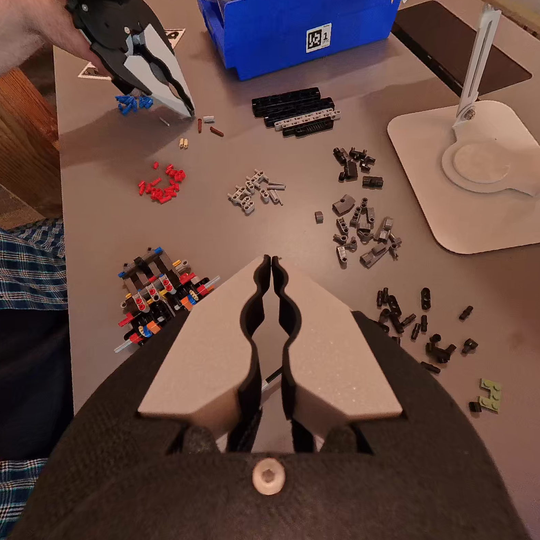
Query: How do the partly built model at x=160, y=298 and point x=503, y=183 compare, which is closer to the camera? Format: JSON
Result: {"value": "partly built model at x=160, y=298"}
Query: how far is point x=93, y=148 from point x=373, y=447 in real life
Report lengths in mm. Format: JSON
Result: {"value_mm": 527}
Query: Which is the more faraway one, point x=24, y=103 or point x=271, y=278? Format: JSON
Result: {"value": "point x=24, y=103"}
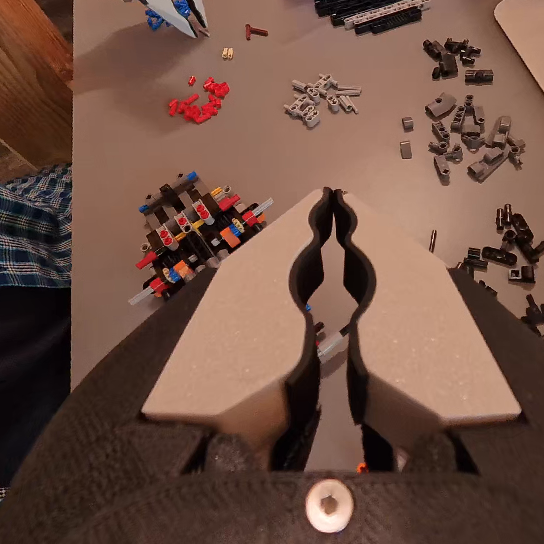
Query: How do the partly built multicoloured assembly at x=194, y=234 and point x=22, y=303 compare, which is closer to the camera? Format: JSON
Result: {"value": "partly built multicoloured assembly at x=194, y=234"}
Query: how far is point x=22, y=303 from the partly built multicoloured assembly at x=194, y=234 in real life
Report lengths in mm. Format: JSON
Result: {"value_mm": 149}
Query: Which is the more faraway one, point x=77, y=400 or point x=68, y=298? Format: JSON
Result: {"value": "point x=68, y=298"}
